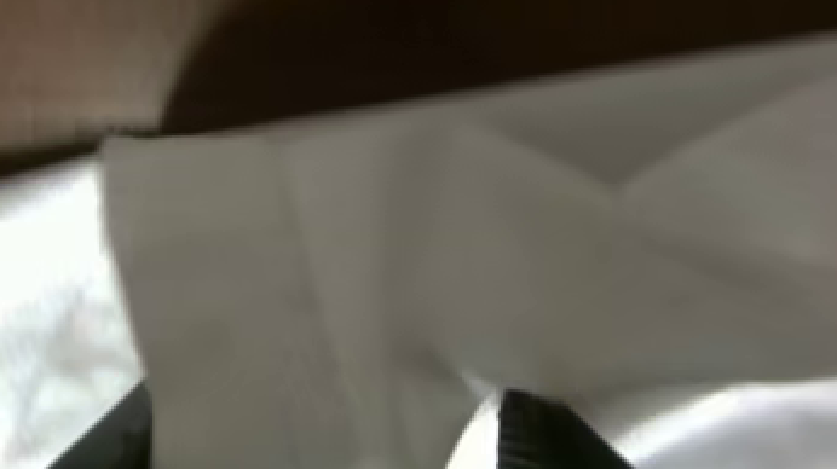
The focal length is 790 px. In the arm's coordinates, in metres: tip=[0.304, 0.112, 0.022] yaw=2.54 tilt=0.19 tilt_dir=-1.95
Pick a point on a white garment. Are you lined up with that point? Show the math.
White garment: at (622, 240)
Going straight down, the gripper lands at: (344, 357)
Gap right in the image ≈ 0.041 m
Gap up in the image ≈ 0.016 m
Image right, in the arm's axes = (cos(yaw), sin(yaw)) = (cos(2.54), sin(2.54)) = (-0.824, 0.566)
Image up, in the arm's axes = (-sin(yaw), cos(yaw)) = (-0.566, -0.824)
Move = gap right × image right + gap up × image up = 0.041 × (-0.824, 0.566) + 0.016 × (-0.566, -0.824) = (-0.043, 0.010) m
Goal = tip + move = (0.304, 0.112) + (-0.043, 0.010) = (0.261, 0.122) m
Length of the move = √((-0.043)² + 0.010²) = 0.044 m
Lined up (within 0.02 m)? 0.044 ≥ 0.02, so no
